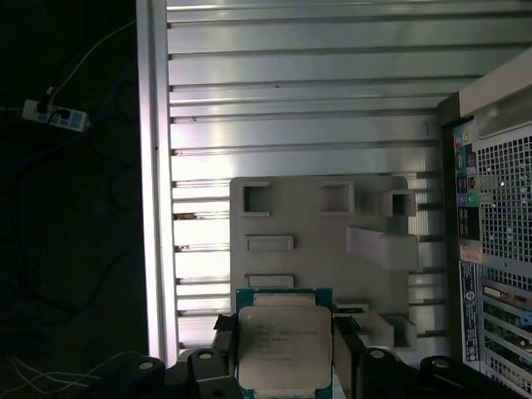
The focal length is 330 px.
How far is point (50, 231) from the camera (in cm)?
120.3
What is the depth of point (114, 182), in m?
1.211
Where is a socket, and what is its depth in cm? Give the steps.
Position in the image: (76, 122)
Opposite edges: (23, 108), (88, 123)
Span in the image = sqrt((88 - 23)^2 + (123 - 108)^2) = 67 px
Real span: about 24.1 cm
Distance = focal length * real span / span in the image = 330 * 24.1 / 67 = 118.7 cm
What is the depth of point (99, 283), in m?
1.212
